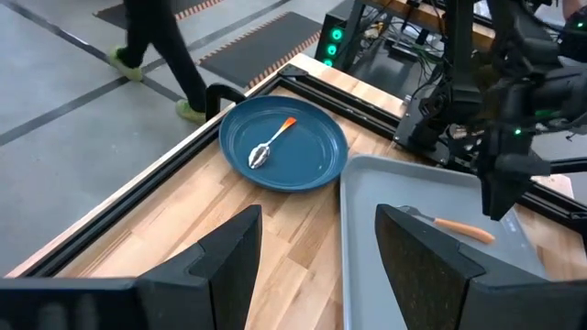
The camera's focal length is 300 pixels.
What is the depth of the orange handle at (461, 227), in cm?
52.1
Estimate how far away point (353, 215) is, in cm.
52.5
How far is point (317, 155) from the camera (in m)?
0.606
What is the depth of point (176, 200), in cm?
48.3
